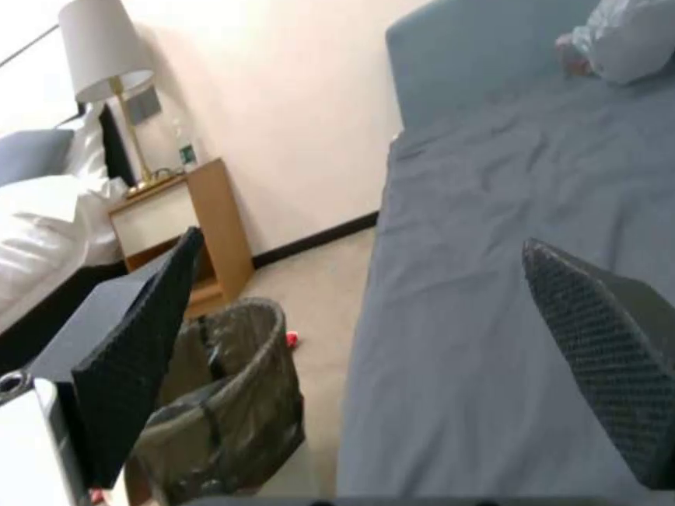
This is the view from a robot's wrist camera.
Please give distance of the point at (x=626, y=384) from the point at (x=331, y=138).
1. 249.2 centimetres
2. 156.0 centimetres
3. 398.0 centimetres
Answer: 2. 156.0 centimetres
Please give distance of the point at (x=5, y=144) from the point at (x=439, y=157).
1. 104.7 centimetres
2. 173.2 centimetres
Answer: 2. 173.2 centimetres
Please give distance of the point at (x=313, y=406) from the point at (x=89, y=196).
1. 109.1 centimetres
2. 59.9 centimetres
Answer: 1. 109.1 centimetres
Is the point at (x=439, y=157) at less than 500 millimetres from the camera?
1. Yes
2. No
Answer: 2. No
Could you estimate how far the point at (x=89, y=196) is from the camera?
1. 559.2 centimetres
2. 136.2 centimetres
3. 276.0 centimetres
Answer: 2. 136.2 centimetres
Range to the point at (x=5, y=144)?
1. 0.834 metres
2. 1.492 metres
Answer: 2. 1.492 metres
